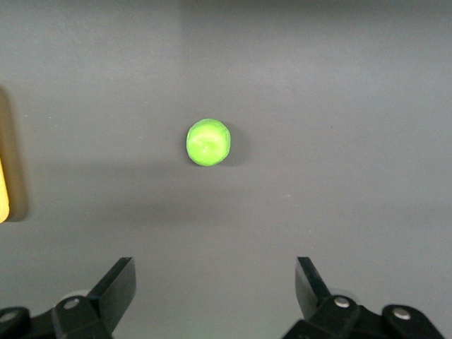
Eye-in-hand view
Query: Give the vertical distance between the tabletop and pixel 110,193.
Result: 0.000 meters
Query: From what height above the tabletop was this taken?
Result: 0.488 meters
